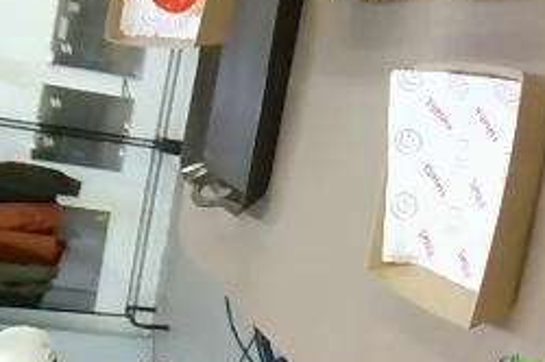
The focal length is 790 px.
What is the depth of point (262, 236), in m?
0.81
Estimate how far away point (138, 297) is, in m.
4.43
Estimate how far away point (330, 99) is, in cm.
70.3
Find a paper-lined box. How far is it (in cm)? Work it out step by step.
Position in the image: (465, 125)
Edges: (444, 319), (475, 68)
Span in the image = sqrt((475 - 444)**2 + (319 - 68)**2) = 253 px
Actual span ~ 15.3 cm
Distance from the camera = focal length * actual span / span in the image = 790 * 15.3 / 253 = 47.8 cm
